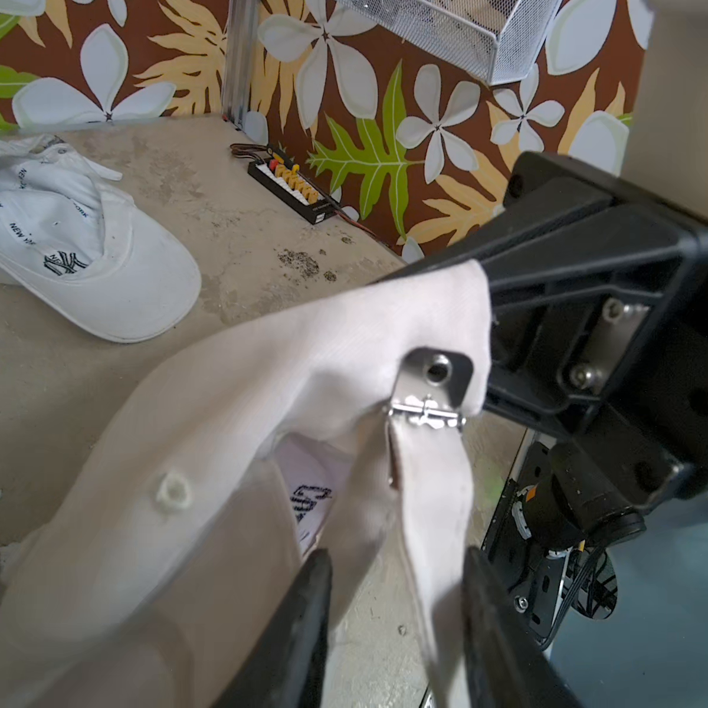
The alignment correction needed for the small metal buckle in the gripper frame is one centimetre to the right and four centimetres up.
Depth-wise, along the approach, the small metal buckle lies in front of the fingers by one centimetre.
